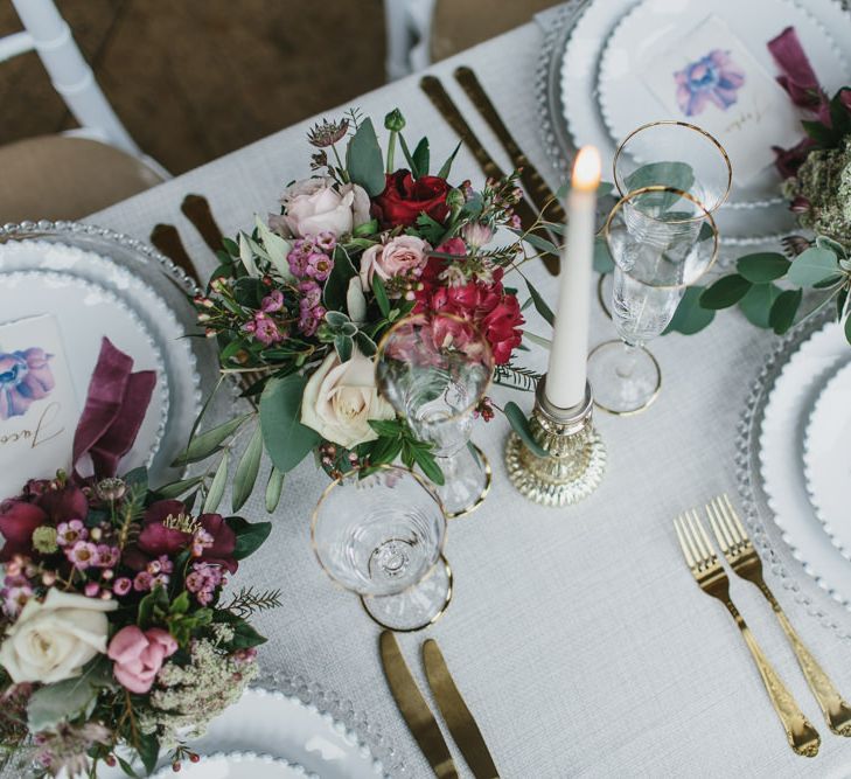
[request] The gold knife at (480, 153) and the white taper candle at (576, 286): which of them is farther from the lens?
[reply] gold knife
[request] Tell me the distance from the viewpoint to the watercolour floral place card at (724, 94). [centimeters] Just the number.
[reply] 96.4
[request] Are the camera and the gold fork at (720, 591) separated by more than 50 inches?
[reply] no
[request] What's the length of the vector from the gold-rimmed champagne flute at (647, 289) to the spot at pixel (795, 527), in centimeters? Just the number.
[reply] 20.9
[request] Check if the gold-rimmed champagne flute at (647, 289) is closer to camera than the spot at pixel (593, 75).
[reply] yes
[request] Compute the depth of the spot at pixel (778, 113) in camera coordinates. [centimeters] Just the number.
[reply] 95.7
